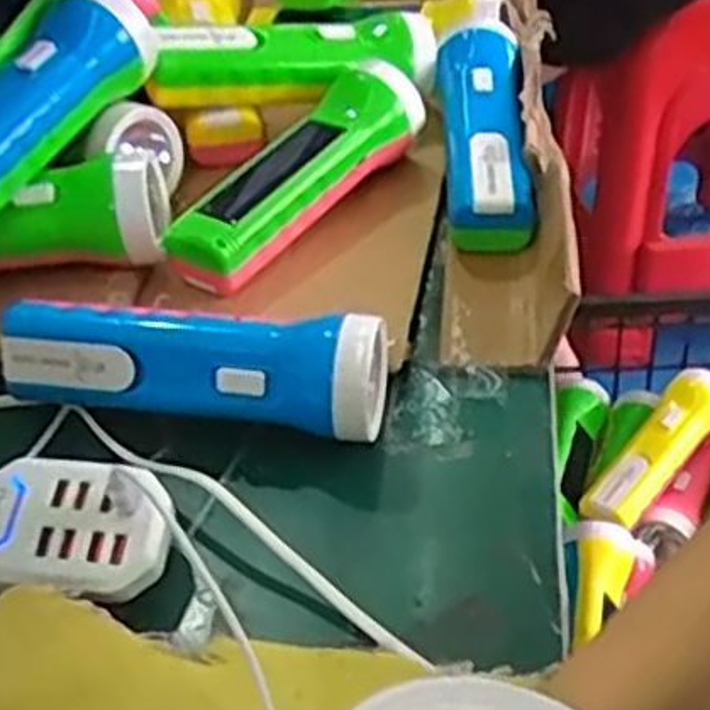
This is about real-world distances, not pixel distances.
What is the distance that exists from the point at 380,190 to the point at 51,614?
30.4 centimetres

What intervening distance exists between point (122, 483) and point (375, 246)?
0.222m

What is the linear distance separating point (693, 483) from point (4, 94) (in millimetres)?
570

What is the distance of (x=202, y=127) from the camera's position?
0.607m

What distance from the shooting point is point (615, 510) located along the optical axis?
776 millimetres

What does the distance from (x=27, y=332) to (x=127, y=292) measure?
0.077 m

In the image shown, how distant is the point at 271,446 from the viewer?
0.457 m

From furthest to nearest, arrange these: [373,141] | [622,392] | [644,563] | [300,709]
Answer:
1. [622,392]
2. [644,563]
3. [373,141]
4. [300,709]

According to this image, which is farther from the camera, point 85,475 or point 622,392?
point 622,392

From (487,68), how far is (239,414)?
26.7cm

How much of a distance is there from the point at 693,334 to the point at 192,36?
500mm

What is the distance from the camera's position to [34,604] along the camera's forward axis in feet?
1.243

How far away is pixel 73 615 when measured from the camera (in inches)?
14.85

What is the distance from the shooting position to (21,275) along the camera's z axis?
0.530m

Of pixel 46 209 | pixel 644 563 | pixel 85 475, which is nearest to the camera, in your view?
pixel 85 475

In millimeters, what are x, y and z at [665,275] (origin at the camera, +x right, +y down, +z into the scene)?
(426, -107, 1477)

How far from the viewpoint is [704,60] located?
1.328 meters

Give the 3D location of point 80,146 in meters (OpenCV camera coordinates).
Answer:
(-0.131, -0.099, 0.542)

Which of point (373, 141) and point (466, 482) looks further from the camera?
point (373, 141)

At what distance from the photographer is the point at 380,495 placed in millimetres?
450

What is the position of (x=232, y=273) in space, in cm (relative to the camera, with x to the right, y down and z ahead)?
(-5.7, -3.7, 51.9)

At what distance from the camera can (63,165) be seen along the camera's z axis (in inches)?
21.15

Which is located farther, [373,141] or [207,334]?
[373,141]
